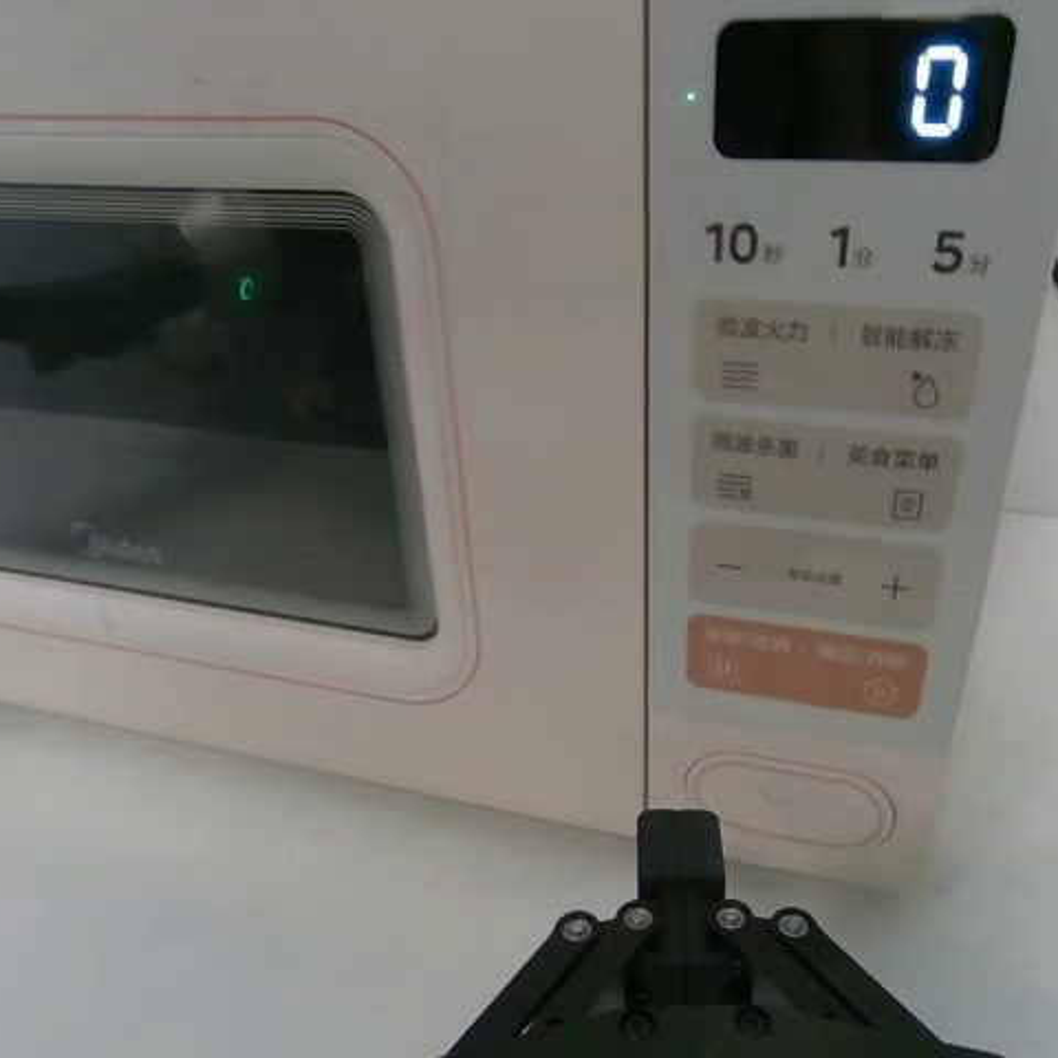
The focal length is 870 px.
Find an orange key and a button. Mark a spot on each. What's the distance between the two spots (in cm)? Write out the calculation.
Orange key: pixel (805, 664), depth ≈ 21.4 cm
Button: pixel (790, 801), depth ≈ 23.6 cm
Gap in the image plane ≈ 4.1 cm
Depth gap = 23.6 - 21.4 = 2.2 cm
Straight-line distance = √(gap in the image plane² + depth gap²) = √(4.1² + 2.2²) = 4.7 cm
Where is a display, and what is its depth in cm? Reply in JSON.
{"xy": [865, 91], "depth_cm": 15.5}
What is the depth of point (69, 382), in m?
0.243
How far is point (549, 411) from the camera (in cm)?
20.2
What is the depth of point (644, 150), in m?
0.170
